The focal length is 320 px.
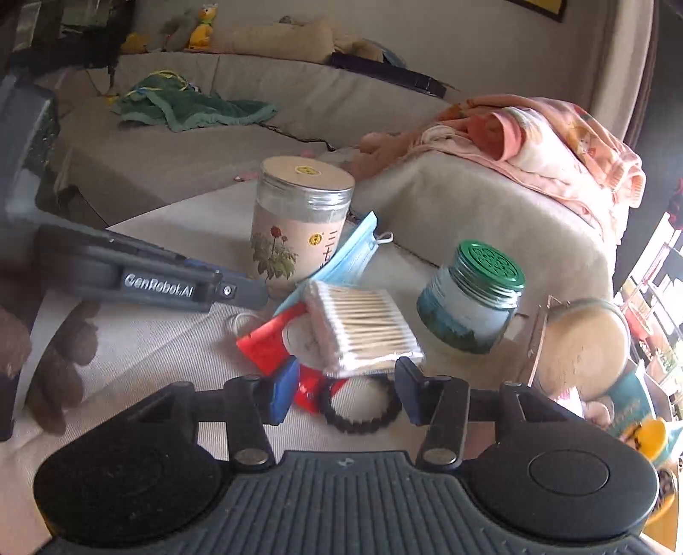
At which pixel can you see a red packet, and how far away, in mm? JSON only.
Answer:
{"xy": [267, 342], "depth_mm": 207}

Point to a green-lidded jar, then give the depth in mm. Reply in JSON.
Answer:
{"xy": [470, 295], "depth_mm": 230}

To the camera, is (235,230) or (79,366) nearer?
(79,366)

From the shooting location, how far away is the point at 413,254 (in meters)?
0.367

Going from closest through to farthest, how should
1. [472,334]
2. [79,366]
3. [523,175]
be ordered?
1. [79,366]
2. [472,334]
3. [523,175]

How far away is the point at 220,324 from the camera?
8.69 inches

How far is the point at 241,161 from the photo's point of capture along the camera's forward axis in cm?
65.7

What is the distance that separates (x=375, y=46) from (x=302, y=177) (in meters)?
0.949

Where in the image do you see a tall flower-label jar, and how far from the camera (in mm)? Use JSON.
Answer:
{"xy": [299, 222], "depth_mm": 216}

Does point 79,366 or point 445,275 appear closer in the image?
point 79,366

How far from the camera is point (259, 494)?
0.149 feet

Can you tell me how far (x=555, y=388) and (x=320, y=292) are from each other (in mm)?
214

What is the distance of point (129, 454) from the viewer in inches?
1.87

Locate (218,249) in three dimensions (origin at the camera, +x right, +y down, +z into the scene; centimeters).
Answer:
(-12.2, -3.8, 29.1)

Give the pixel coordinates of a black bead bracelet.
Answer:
(363, 416)

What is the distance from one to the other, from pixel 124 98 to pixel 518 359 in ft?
4.477

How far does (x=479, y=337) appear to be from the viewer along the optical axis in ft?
0.766

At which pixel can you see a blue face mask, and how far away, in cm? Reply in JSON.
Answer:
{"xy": [350, 256], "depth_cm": 27.8}

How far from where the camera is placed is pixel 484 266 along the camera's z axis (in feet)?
0.740

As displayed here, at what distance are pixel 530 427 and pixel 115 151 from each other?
964mm

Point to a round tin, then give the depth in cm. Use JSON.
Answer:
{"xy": [581, 342], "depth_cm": 20.5}

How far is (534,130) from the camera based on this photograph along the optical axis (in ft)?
0.858

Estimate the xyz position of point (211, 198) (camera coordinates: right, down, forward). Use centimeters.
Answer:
(-16.9, -11.3, 36.8)
